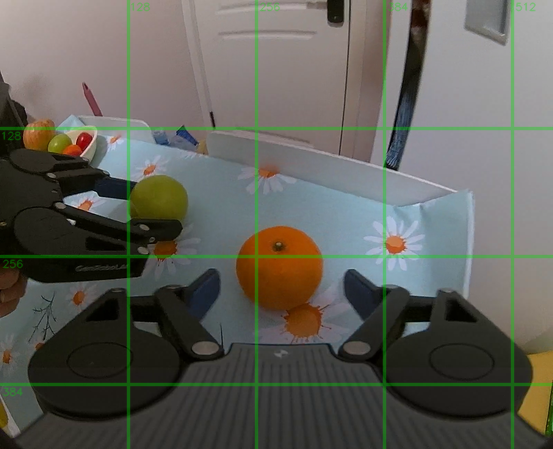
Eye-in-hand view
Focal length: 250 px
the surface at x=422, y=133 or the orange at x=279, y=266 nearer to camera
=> The orange at x=279, y=266
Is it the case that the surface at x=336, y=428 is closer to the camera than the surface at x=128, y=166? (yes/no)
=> Yes
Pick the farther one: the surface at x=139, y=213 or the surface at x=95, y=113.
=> The surface at x=95, y=113
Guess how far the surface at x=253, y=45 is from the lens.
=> 100.1 cm
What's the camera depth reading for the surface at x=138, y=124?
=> 31.9 cm
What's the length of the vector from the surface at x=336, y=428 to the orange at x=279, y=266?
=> 12.0 cm
